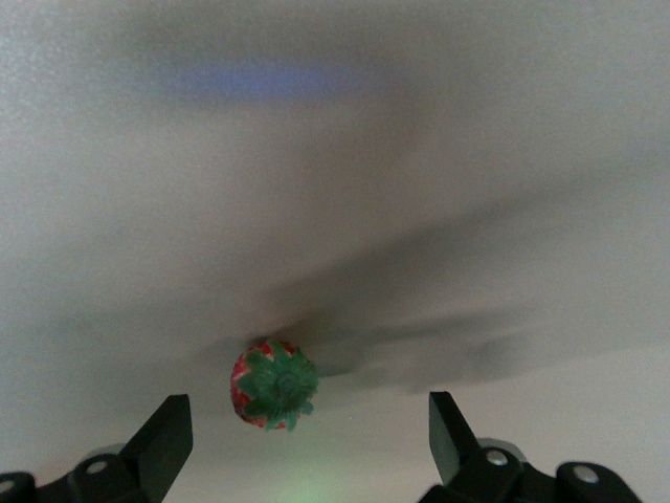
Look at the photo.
The breadth of the strawberry at [273, 379] is about 31 mm.
The z-distance from the camera to the strawberry at [273, 379] is 148 mm.
